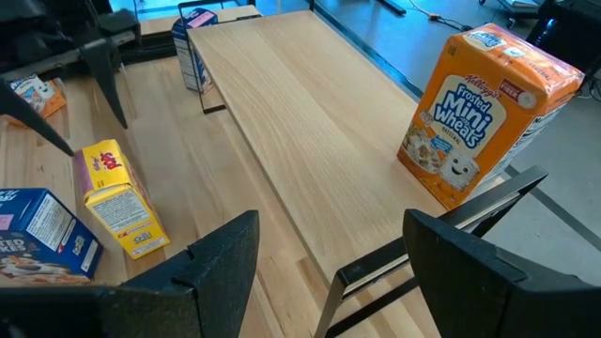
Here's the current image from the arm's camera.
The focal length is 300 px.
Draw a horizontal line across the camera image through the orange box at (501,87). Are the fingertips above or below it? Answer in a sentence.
In the camera image, the fingertips are below the orange box at (501,87).
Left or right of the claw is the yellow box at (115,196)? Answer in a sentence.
To reach the yellow box at (115,196), the hand has to go left.
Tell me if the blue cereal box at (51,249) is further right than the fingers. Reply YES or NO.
NO
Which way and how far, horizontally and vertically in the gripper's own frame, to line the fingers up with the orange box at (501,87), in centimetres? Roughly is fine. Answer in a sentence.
The sideways and vertical offset from the gripper's axis to the orange box at (501,87) is 11 centimetres to the right and 4 centimetres up.
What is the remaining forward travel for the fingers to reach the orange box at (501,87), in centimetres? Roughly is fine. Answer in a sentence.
The forward offset of the orange box at (501,87) from the gripper's fingertips along the gripper's axis is 9 centimetres.
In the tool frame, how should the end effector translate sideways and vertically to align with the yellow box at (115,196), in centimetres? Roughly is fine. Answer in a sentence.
The sideways and vertical offset from the gripper's axis to the yellow box at (115,196) is 18 centimetres to the left and 6 centimetres down.
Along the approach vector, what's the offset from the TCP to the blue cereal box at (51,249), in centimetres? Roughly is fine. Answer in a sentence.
The forward offset of the blue cereal box at (51,249) from the gripper's fingertips along the gripper's axis is 14 centimetres.
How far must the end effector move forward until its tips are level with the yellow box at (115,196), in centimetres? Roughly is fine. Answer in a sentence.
Projected onto the approach axis, the distance from the fingertips to the yellow box at (115,196) comes to 15 centimetres.
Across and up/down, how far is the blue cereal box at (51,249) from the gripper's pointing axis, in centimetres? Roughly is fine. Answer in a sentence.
To line the gripper up with the blue cereal box at (51,249) in its own frame, it should move 24 centimetres to the left and 11 centimetres down.
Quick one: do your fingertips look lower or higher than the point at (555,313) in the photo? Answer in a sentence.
In the photo, the fingertips appear higher than the point at (555,313).
